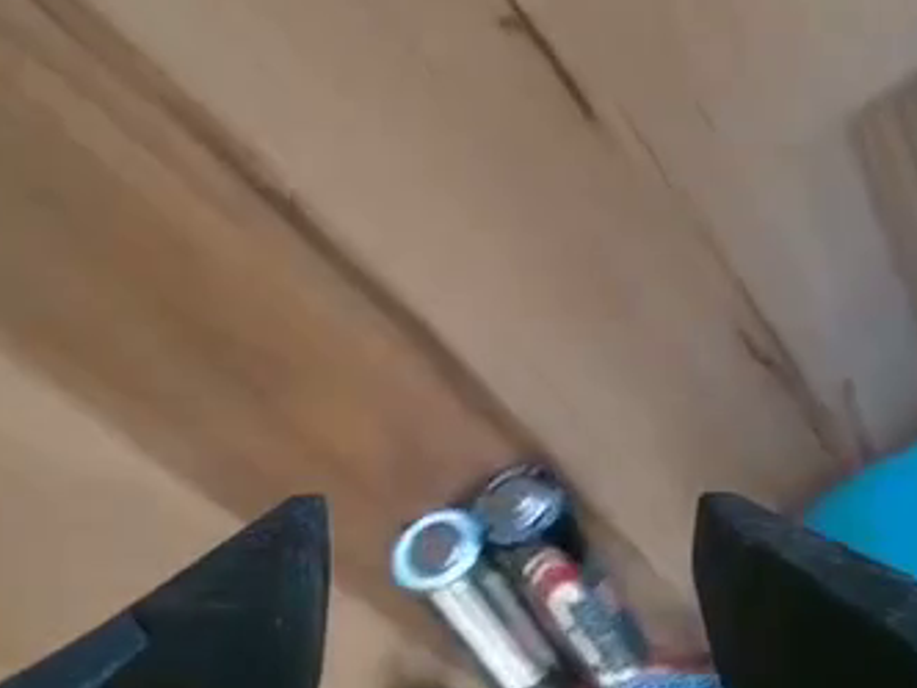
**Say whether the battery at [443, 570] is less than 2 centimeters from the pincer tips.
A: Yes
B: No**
B

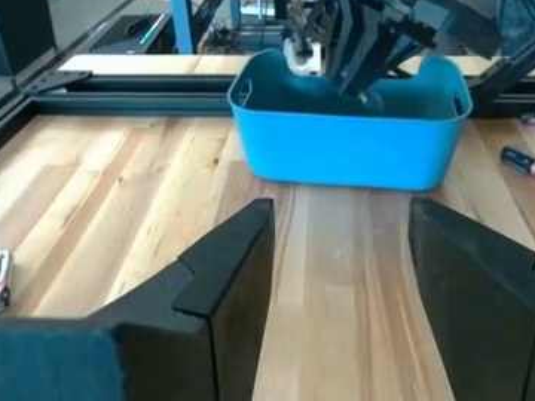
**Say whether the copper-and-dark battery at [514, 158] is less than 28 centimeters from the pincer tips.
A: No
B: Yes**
A

